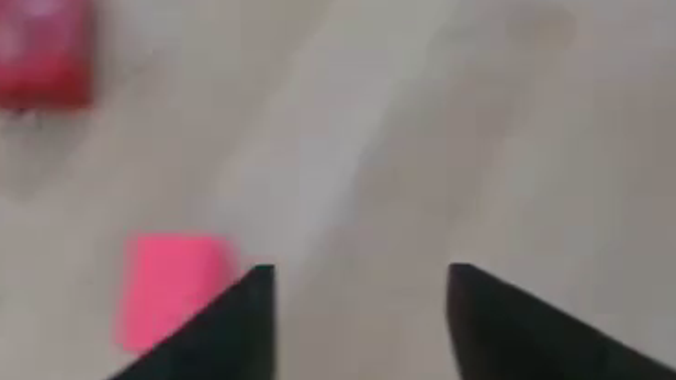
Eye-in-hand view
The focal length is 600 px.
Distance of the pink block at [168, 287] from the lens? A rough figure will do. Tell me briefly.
I'd estimate 20 centimeters.

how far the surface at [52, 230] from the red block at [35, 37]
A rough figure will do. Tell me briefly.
About 8 centimeters apart.

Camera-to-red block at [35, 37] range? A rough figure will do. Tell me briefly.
That's 23 centimeters.

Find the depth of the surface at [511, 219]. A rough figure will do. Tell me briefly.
I'd say 23 centimeters.

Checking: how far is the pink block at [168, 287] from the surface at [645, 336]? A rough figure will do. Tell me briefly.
I get 17 centimeters.

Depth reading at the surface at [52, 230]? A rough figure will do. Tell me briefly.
Roughly 24 centimeters from the viewpoint.

